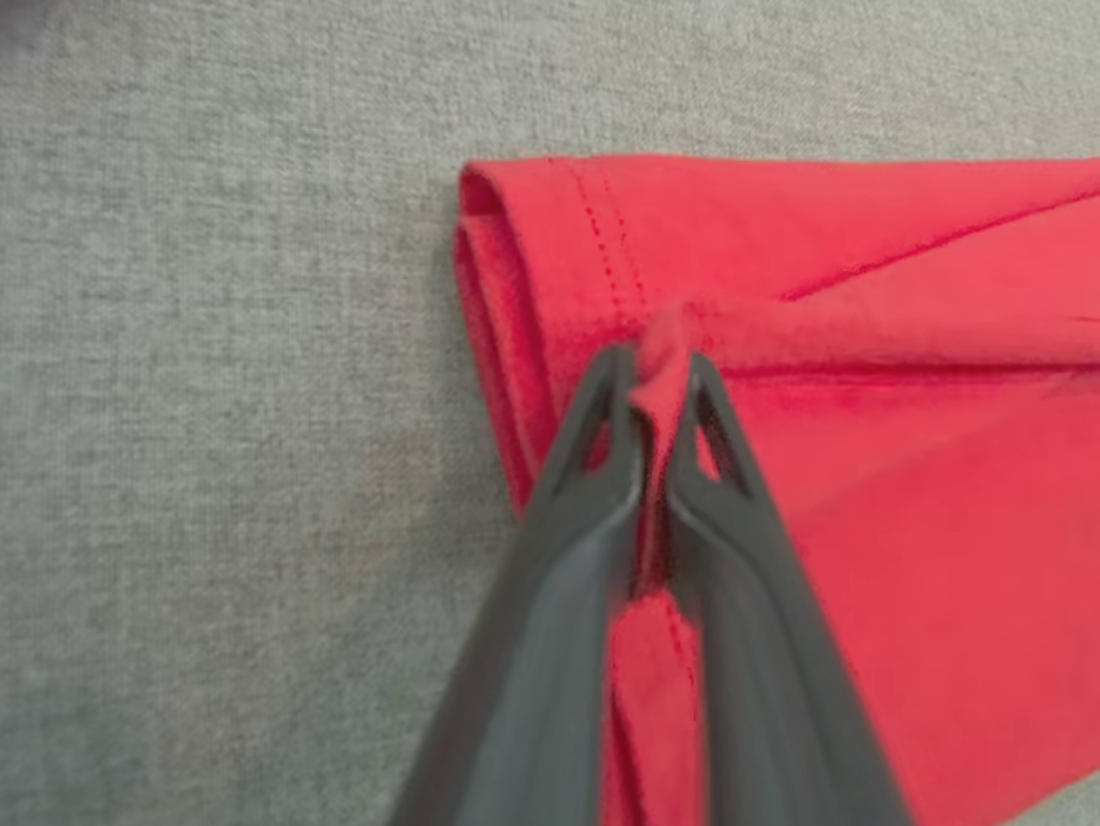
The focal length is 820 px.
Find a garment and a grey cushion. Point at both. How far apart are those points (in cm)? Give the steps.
Garment: pixel (1090, 515), depth ≈ 18.8 cm
Grey cushion: pixel (35, 507), depth ≈ 9.3 cm
Difference across the image ≈ 17.8 cm
Depth difference = 18.8 - 9.3 = 9.5 cm
Distance = sqrt(difference across the image^2 + depth difference^2) = sqrt(17.8^2 + 9.5^2) = 20.2 cm
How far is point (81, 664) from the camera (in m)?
0.092
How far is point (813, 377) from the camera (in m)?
0.154
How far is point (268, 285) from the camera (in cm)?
11.2
